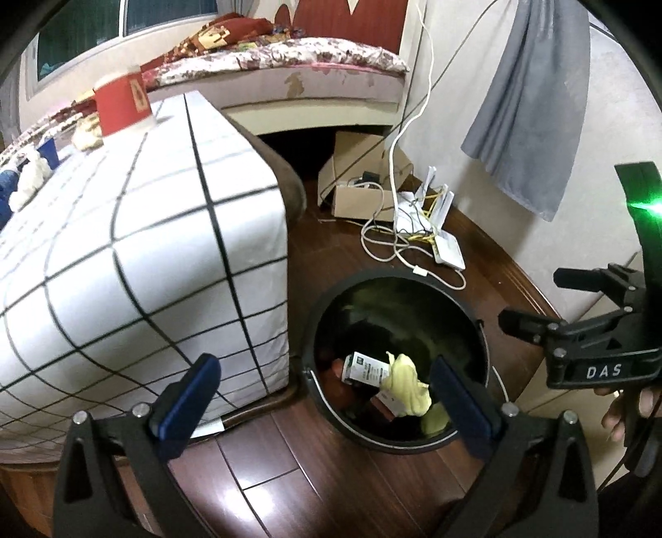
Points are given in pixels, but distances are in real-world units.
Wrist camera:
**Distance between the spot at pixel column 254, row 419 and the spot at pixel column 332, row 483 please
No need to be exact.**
Around 192 millimetres.

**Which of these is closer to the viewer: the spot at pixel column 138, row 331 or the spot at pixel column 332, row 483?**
The spot at pixel column 138, row 331.

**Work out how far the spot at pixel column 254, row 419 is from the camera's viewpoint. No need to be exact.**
Around 416 millimetres.

